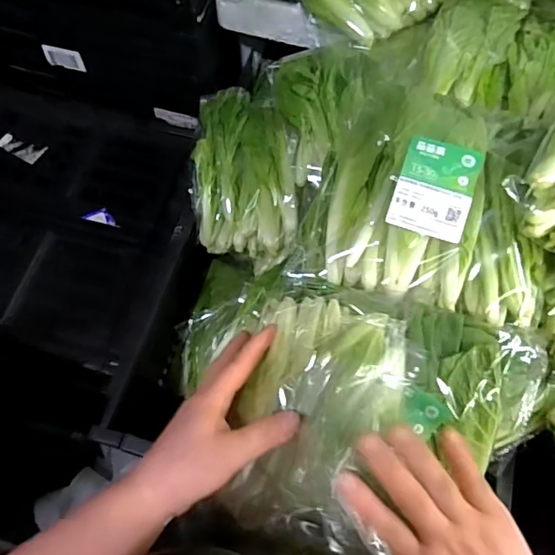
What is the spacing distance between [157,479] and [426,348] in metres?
0.223

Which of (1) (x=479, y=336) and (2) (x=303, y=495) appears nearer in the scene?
(2) (x=303, y=495)

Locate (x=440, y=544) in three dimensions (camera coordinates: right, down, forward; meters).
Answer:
(0.099, 0.162, 0.312)

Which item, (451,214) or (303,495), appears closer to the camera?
(303,495)

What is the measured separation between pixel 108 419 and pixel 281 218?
0.897 feet

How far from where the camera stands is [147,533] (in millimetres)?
330

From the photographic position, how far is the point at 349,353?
1.197 ft

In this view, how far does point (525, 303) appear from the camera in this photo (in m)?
0.417

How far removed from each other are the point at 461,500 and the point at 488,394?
0.110 meters

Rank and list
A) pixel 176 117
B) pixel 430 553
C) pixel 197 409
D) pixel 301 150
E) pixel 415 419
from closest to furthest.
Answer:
pixel 430 553 < pixel 197 409 < pixel 415 419 < pixel 301 150 < pixel 176 117

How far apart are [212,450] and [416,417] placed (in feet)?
0.553

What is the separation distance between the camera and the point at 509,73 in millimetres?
501

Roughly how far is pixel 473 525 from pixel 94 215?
62.9cm

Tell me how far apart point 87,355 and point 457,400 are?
1.550 feet

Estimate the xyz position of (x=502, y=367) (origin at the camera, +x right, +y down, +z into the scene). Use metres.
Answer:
(0.175, 0.070, 0.399)

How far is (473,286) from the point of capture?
426 mm

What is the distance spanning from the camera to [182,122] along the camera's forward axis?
0.836m

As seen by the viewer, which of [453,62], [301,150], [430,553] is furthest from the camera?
[301,150]

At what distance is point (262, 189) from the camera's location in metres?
0.570

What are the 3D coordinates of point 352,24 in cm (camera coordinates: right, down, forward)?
(8.5, -28.7, 58.3)

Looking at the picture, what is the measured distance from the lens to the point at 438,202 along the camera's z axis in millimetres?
411

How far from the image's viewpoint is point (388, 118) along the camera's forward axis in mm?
445
